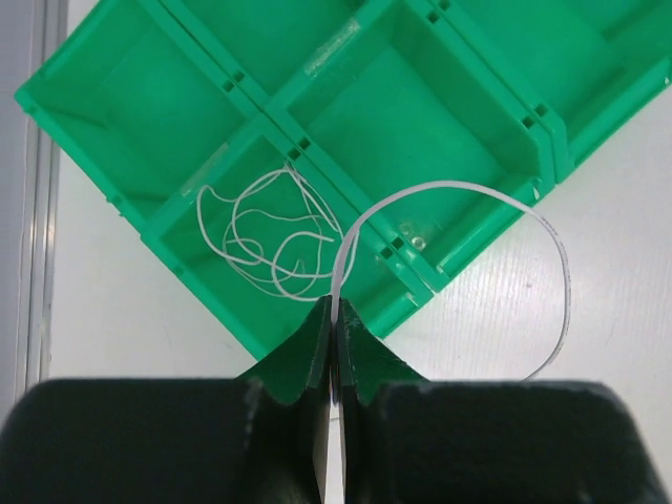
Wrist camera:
<question>Which of the surface at (307, 352) and the surface at (495, 274) is at the front, depth-wise? Tell me briefly.</question>
<answer>The surface at (307, 352) is nearer the lens.</answer>
<question>From this vantage point, how far off is the surface at (296, 153)? Tell me briefly.</question>
<answer>About 27cm from the camera.</answer>
<question>Which is further into the scene, the surface at (441, 50) or the surface at (495, 183)? Tell me briefly.</question>
<answer>the surface at (495, 183)</answer>
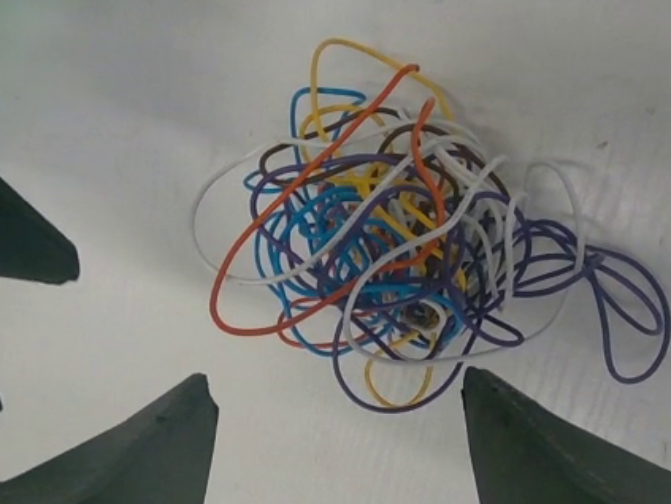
<question>Which of the surface at (207, 301) and the surface at (35, 487) is at the front, depth-wise? Tell me briefly.</question>
<answer>The surface at (35, 487) is nearer the lens.</answer>
<question>From this vantage point, how far off is the surface at (267, 501)? Tell me briefly.</question>
<answer>About 28cm from the camera.</answer>
<question>Which is further into the scene, the surface at (568, 436) or the surface at (659, 305)? Tell me briefly.</question>
<answer>the surface at (659, 305)</answer>
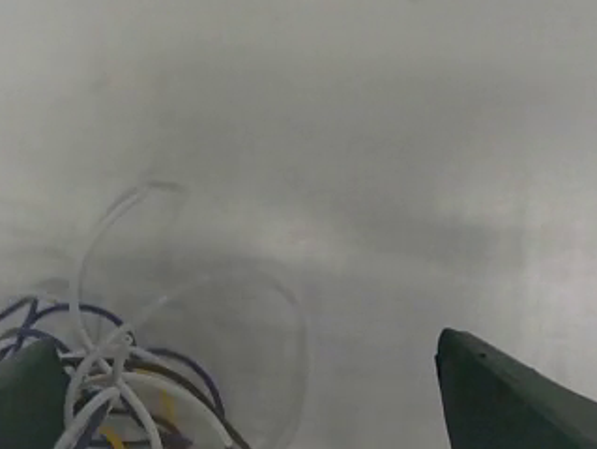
<question>Which of the surface at (317, 425) and the surface at (517, 403) is at the front, depth-wise? Tell me briefly.</question>
<answer>The surface at (517, 403) is nearer the lens.</answer>
<question>From this vantage point, how far off is the surface at (113, 356)? Tell me briefly.</question>
<answer>About 19cm from the camera.</answer>
